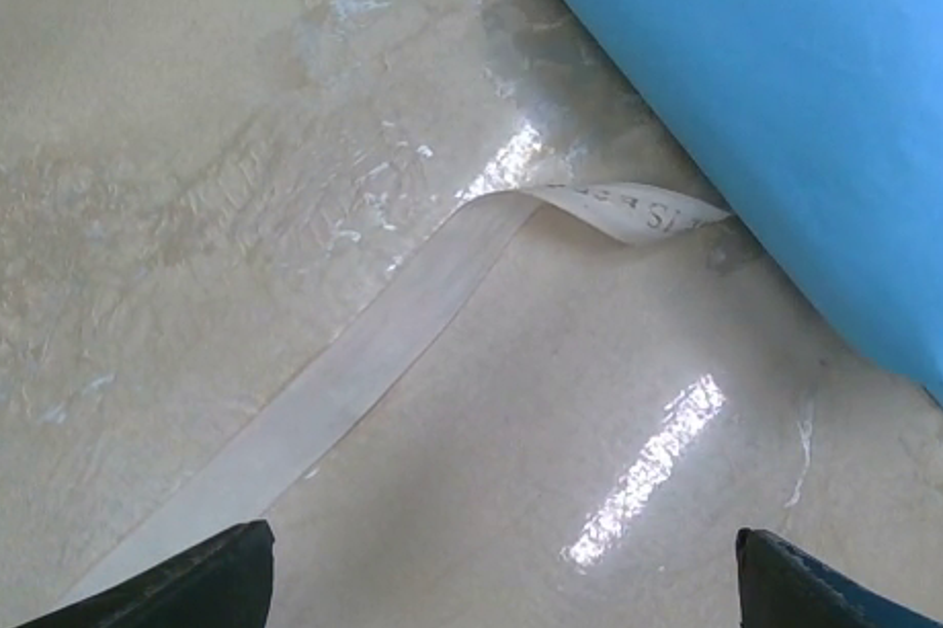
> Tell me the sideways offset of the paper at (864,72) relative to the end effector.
9.3 cm right, roughly.
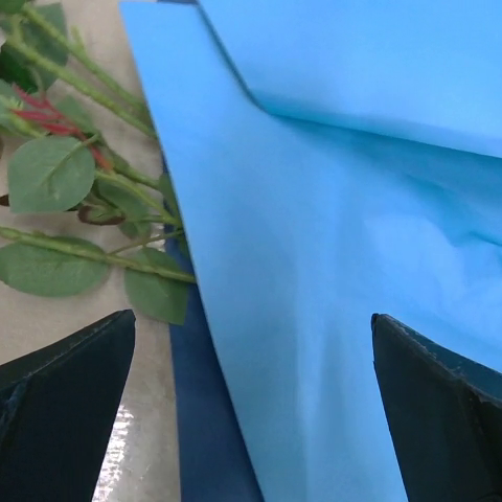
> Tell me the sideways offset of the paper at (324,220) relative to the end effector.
3.7 cm right, roughly.
